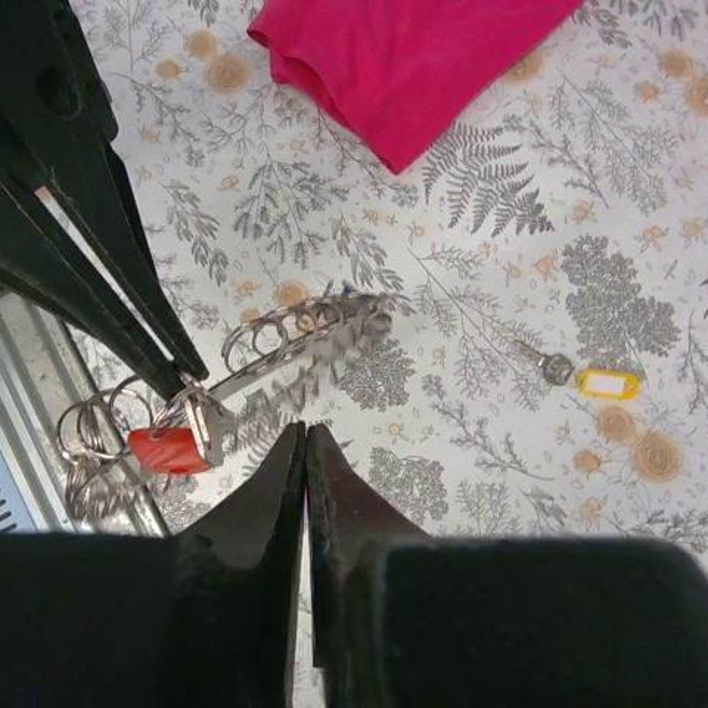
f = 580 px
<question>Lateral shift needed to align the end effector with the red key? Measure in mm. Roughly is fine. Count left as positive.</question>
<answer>40</answer>
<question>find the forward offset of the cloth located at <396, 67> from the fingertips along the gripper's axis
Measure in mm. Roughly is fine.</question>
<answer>429</answer>
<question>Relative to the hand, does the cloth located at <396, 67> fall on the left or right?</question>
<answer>right</answer>
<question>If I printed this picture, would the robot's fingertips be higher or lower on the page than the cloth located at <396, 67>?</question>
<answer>lower</answer>
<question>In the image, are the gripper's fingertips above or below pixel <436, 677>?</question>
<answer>above</answer>
